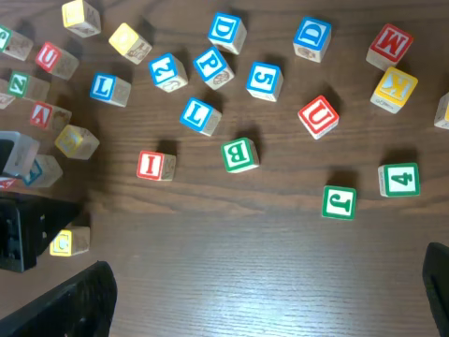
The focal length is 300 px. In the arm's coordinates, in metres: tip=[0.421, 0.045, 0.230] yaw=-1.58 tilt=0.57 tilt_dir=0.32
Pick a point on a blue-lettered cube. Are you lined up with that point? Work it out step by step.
Blue-lettered cube: at (312, 36)
Where the gripper would land: (304, 223)
Error right in the image ~ 0.011 m
Error up in the image ~ 0.189 m
Image right, in the arm's axes = (cos(yaw), sin(yaw)) = (cos(-1.58), sin(-1.58)) = (-0.009, -1.000)
Image up, in the arm's axes = (-sin(yaw), cos(yaw)) = (1.000, -0.009)
Move = error right * image right + error up * image up = 0.011 * (-0.009, -1.000) + 0.189 * (1.000, -0.009) = (0.189, -0.013) m
Target = tip + move = (0.421, 0.045) + (0.189, -0.013) = (0.610, 0.032) m
Distance to move = sqrt(0.189**2 + (-0.013)**2) = 0.189 m
Lined up (within 0.02 m)? 0.189 >= 0.02, so no
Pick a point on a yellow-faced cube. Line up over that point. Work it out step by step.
Yellow-faced cube: at (398, 83)
Where the gripper would land: (304, 223)
Error right in the image ~ 0.091 m
Error up in the image ~ 0.136 m
Image right, in the arm's axes = (cos(yaw), sin(yaw)) = (cos(-1.58), sin(-1.58)) = (-0.009, -1.000)
Image up, in the arm's axes = (-sin(yaw), cos(yaw)) = (1.000, -0.009)
Move = error right * image right + error up * image up = 0.091 * (-0.009, -1.000) + 0.136 * (1.000, -0.009) = (0.135, -0.092) m
Target = tip + move = (0.421, 0.045) + (0.135, -0.092) = (0.556, -0.047) m
Distance to move = sqrt(0.135**2 + (-0.092)**2) = 0.163 m
Lined up already (within 0.02 m)? 0.163 >= 0.02, so no
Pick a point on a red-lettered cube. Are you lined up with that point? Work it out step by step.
Red-lettered cube: at (319, 117)
Where the gripper would land: (304, 223)
Error right in the image ~ 0.017 m
Error up in the image ~ 0.106 m
Image right, in the arm's axes = (cos(yaw), sin(yaw)) = (cos(-1.58), sin(-1.58)) = (-0.009, -1.000)
Image up, in the arm's axes = (-sin(yaw), cos(yaw)) = (1.000, -0.009)
Move = error right * image right + error up * image up = 0.017 * (-0.009, -1.000) + 0.106 * (1.000, -0.009) = (0.106, -0.018) m
Target = tip + move = (0.421, 0.045) + (0.106, -0.018) = (0.527, 0.027) m
Distance to move = sqrt(0.106**2 + (-0.018)**2) = 0.108 m
Lined up (within 0.02 m)? 0.108 >= 0.02, so no
